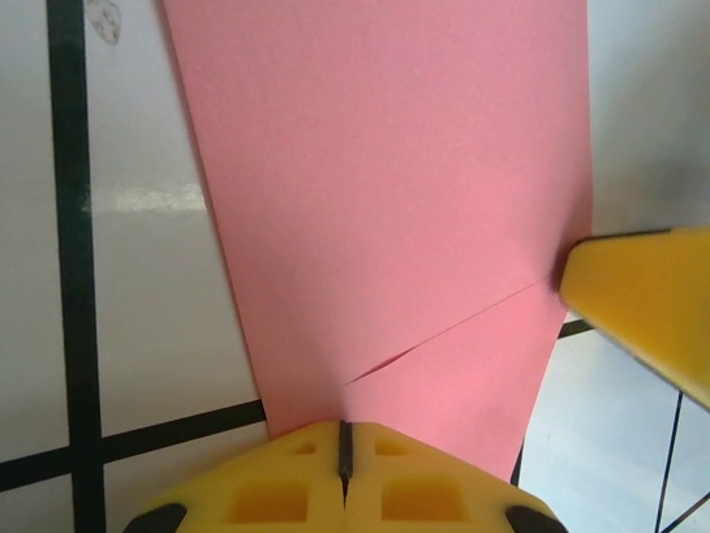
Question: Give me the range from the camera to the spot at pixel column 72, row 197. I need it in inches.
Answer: 2.4 inches

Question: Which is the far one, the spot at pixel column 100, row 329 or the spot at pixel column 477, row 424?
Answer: the spot at pixel column 477, row 424

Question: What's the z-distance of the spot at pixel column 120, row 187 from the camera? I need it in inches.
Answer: 2.5 inches

